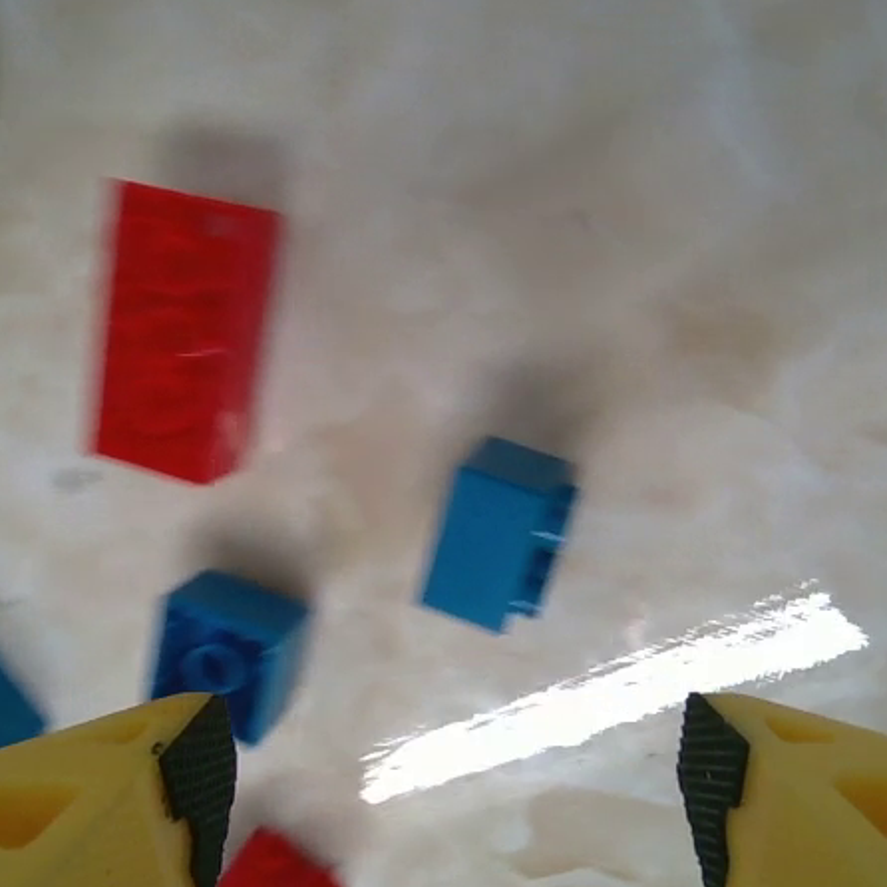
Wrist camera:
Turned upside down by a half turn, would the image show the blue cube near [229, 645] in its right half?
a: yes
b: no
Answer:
a
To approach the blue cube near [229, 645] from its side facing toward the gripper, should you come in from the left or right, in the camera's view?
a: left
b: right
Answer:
b
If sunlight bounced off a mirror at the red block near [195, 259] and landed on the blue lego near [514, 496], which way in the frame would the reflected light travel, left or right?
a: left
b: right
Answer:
b
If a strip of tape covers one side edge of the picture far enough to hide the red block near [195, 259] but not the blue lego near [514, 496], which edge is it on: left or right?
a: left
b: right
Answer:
a
